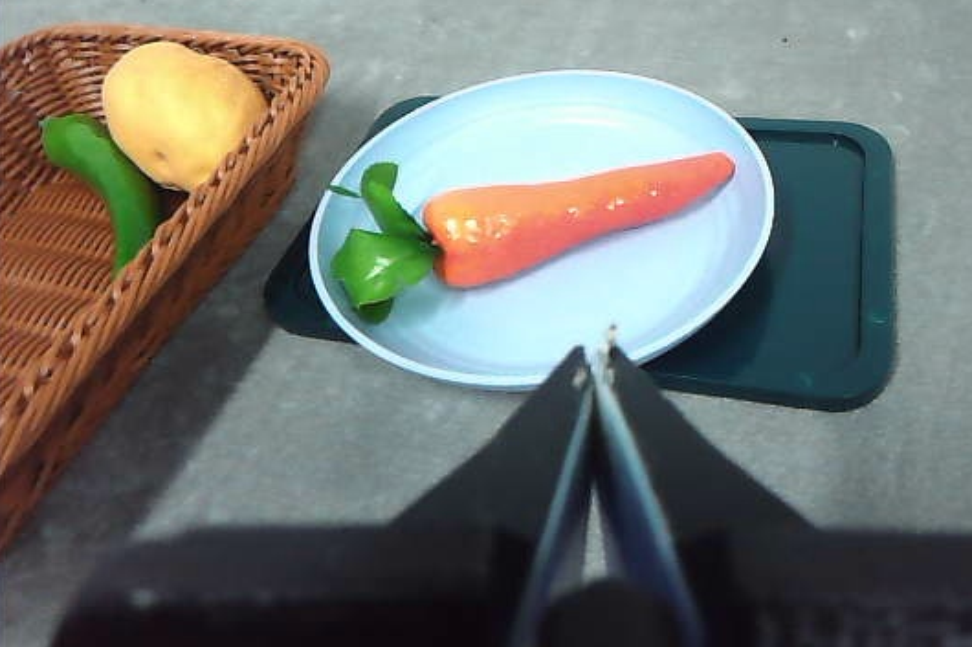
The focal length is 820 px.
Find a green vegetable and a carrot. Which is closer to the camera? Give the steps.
Green vegetable: pixel (107, 191), depth ≈ 37.8 cm
Carrot: pixel (562, 213), depth ≈ 34.3 cm
Comparison: 34.3 < 37.8
Closer to the camera: carrot
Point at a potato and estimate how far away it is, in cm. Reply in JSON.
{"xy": [178, 112], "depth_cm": 37.2}
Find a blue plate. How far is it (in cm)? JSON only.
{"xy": [543, 321], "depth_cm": 33.9}
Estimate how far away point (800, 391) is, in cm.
30.4
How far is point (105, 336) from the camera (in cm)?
28.8
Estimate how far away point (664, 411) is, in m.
0.104
